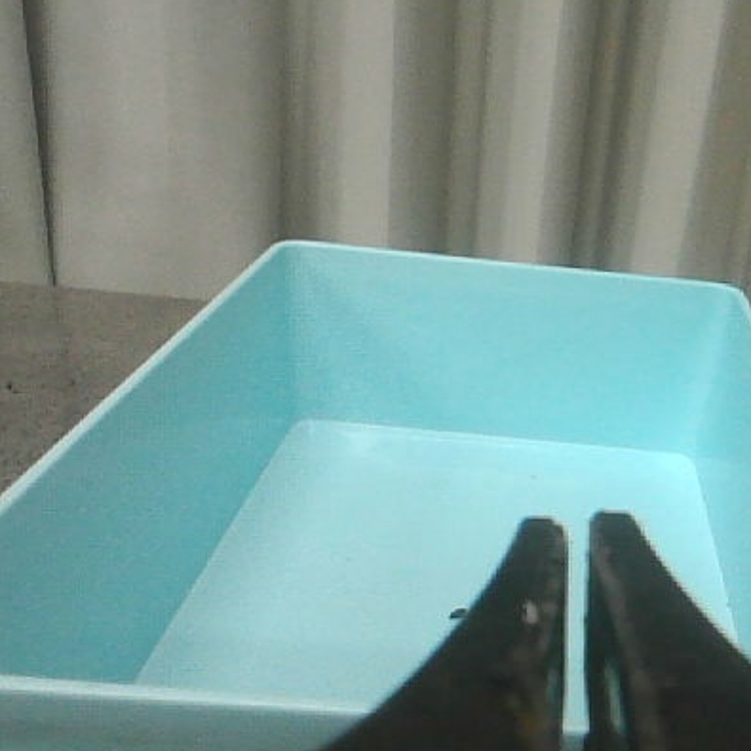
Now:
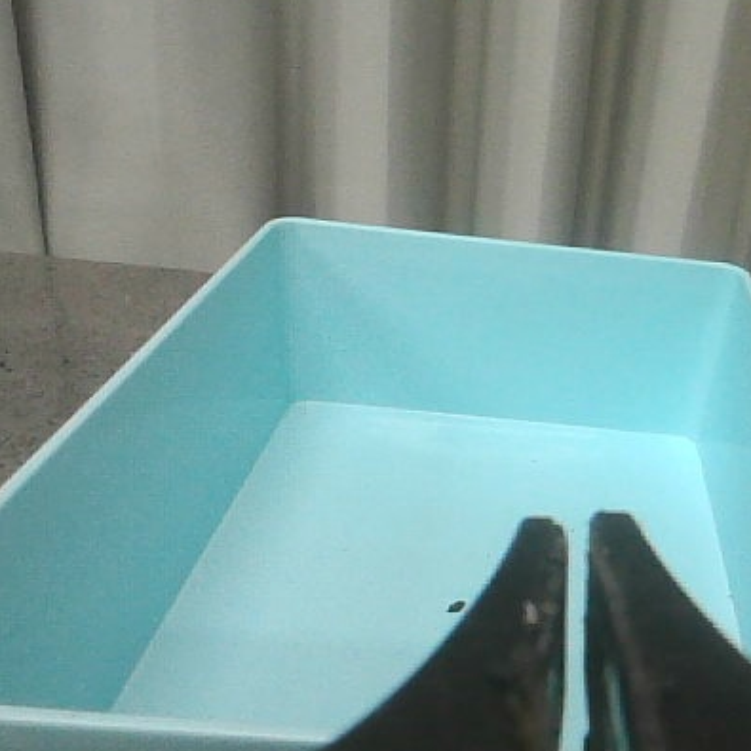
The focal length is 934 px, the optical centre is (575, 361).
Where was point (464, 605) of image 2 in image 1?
[464, 610]
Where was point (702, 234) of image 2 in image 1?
[699, 252]
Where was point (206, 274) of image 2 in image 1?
[210, 298]
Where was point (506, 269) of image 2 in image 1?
[505, 288]
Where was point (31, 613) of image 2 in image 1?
[42, 607]
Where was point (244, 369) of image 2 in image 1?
[248, 385]
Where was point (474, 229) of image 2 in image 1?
[474, 248]
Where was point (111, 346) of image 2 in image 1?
[116, 369]
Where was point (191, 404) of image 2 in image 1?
[197, 414]
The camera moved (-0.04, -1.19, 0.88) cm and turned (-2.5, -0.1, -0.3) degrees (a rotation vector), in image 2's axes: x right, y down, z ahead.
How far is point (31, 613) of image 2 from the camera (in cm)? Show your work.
Match in image 1: (42, 607)
Lens distortion: small
Without the rotation = (42, 607) rotated by (2.5, 0.1, 0.3) degrees = (49, 561)
Shift in y = 561 - 613 = -52 px
Pixels from centre = 561 - 361 = 200 px
Depth = (focal length * move down - pixels from centre * move ahead) / shift = (934 * (-1.19) - 200 * 0.88) / (-52) = (-1111.46 - 176) / (-52) = -1287.46 / (-52) = 24.8 cm
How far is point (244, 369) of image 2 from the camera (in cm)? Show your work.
Match in image 1: (248, 385)
Lens distortion: small
Without the rotation = (248, 385) rotated by (2.5, 0.1, 0.3) degrees = (250, 343)
Shift in y = 343 - 369 = -26 px
Pixels from centre = 343 - 361 = -18 px
Depth = (focal length * move down - pixels from centre * move ahead) / shift = (934 * (-1.19) - (-18) * 0.88) / (-26) = (-1111.46 - (-15.84)) / (-26) = -1095.62 / (-26) = 42.1 cm
